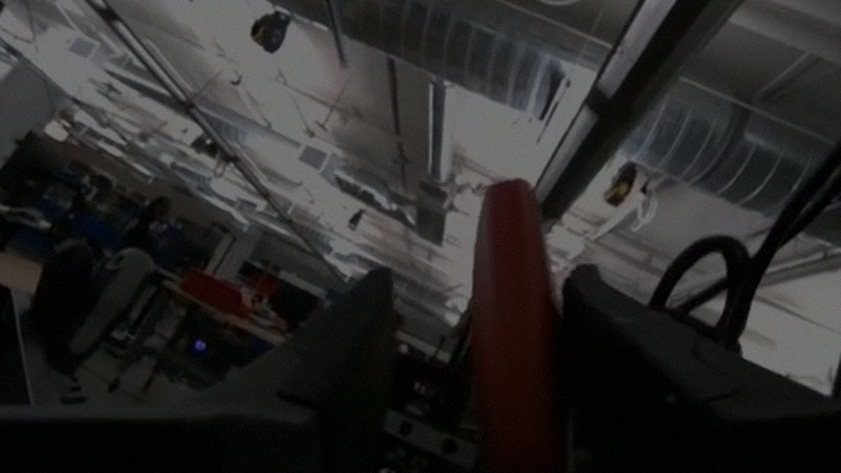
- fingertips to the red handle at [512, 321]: 17 millimeters
